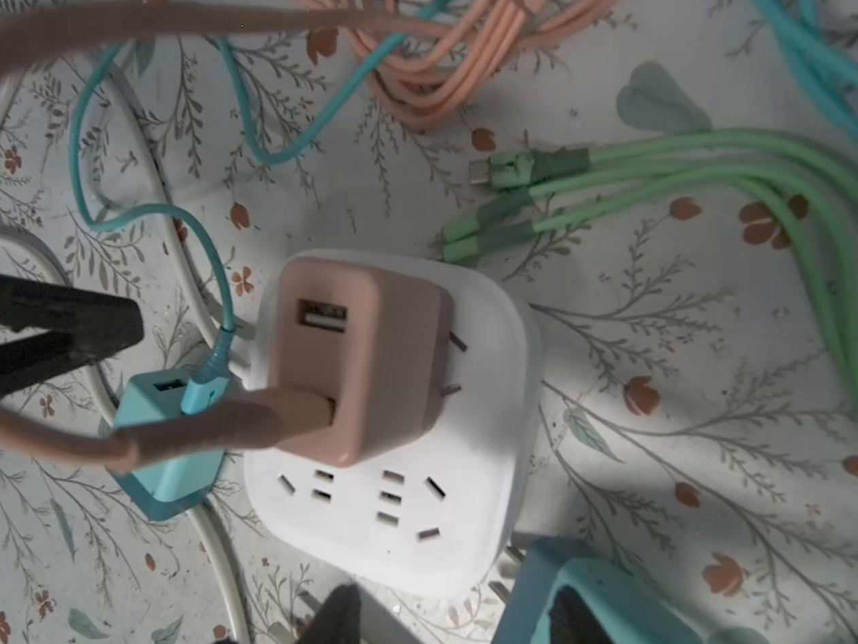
<question>Looking from the camera, where would a wedge on the socket @ <391, 518> stop it from drifting sideways into the teal charger @ <633, 622>, left or right?</question>
<answer>right</answer>
<question>Loading items starting from the right side of the image, is the socket @ <391, 518> loaded after or before the teal charger @ <633, 622>?</question>
<answer>after</answer>
<question>If y coordinates were measured upward from the bottom edge of the photo, which of the socket @ <391, 518> or the teal charger @ <633, 622> would have the larger y?</question>
<answer>the socket</answer>
